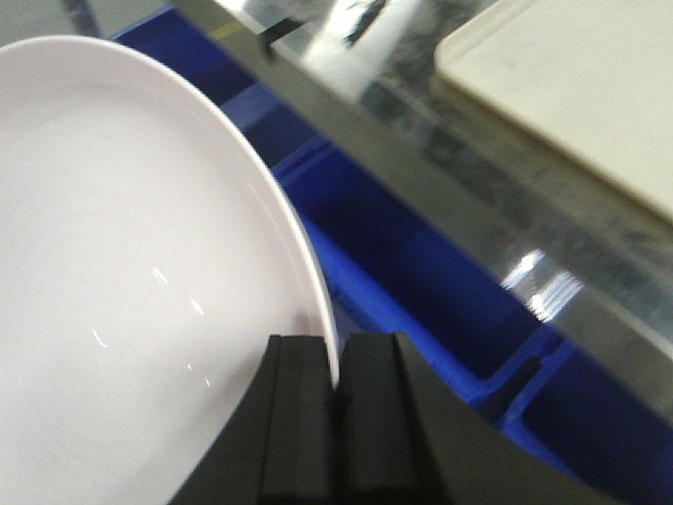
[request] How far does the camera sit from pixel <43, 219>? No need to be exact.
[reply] 7 inches.
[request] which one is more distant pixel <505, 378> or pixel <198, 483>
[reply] Pixel <505, 378>.
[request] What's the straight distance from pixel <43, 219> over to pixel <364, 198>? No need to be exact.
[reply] 30 inches.
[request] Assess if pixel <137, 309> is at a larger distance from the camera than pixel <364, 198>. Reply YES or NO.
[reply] NO.
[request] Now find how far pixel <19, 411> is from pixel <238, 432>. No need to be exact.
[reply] 5 inches.
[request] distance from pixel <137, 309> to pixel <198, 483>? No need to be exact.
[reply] 4 inches.
